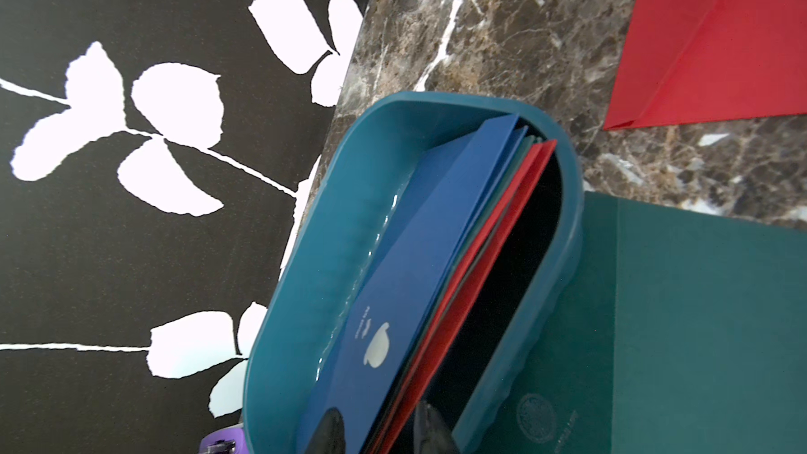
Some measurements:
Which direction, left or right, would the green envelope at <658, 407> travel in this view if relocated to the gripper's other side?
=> Left.
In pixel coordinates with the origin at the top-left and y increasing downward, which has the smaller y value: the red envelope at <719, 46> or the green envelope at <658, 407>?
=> The red envelope.
